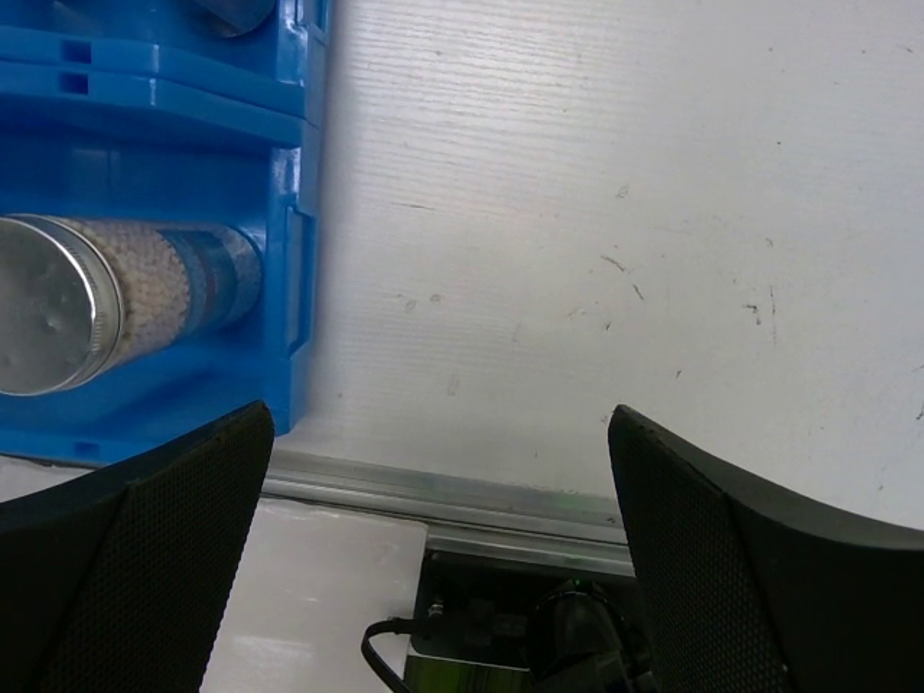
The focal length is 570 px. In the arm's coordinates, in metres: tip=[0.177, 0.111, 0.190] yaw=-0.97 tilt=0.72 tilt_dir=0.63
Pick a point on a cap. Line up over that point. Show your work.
Cap: at (59, 288)
Where the gripper would land: (462, 329)
Error right in the image ≈ -0.120 m
Error up in the image ≈ 0.032 m
Image right, in the arm's axes = (cos(yaw), sin(yaw)) = (cos(-0.97), sin(-0.97)) = (0.565, -0.825)
Image up, in the arm's axes = (-sin(yaw), cos(yaw)) = (0.825, 0.565)
Move = error right × image right + error up × image up = -0.120 × (0.565, -0.825) + 0.032 × (0.825, 0.565) = (-0.041, 0.117) m
New position = tip + move = (0.177, 0.111) + (-0.041, 0.117) = (0.136, 0.228) m
Length of the move = √((-0.041)² + 0.117²) = 0.124 m
Lined up already (within 0.02 m)? 0.124 ≥ 0.02, so no
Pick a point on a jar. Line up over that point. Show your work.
Jar: at (97, 292)
Where the gripper would land: (462, 329)
Error right in the image ≈ -0.110 m
Error up in the image ≈ 0.031 m
Image right, in the arm's axes = (cos(yaw), sin(yaw)) = (cos(-0.97), sin(-0.97)) = (0.565, -0.825)
Image up, in the arm's axes = (-sin(yaw), cos(yaw)) = (0.825, 0.565)
Move = error right × image right + error up × image up = -0.110 × (0.565, -0.825) + 0.031 × (0.825, 0.565) = (-0.037, 0.108) m
New position = tip + move = (0.177, 0.111) + (-0.037, 0.108) = (0.140, 0.219) m
Length of the move = √((-0.037)² + 0.108²) = 0.114 m
Lined up already (within 0.02 m)? 0.114 ≥ 0.02, so no
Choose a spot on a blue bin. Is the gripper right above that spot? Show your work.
Blue bin: at (139, 114)
Where the gripper would land: (462, 329)
Error right in the image ≈ -0.123 m
Error up in the image ≈ 0.096 m
Image right, in the arm's axes = (cos(yaw), sin(yaw)) = (cos(-0.97), sin(-0.97)) = (0.565, -0.825)
Image up, in the arm's axes = (-sin(yaw), cos(yaw)) = (0.825, 0.565)
Move = error right × image right + error up × image up = -0.123 × (0.565, -0.825) + 0.096 × (0.825, 0.565) = (0.010, 0.156) m
New position = tip + move = (0.177, 0.111) + (0.010, 0.156) = (0.187, 0.267) m
Length of the move = √(0.010² + 0.156²) = 0.156 m
Lined up (within 0.02 m)? 0.156 ≥ 0.02, so no
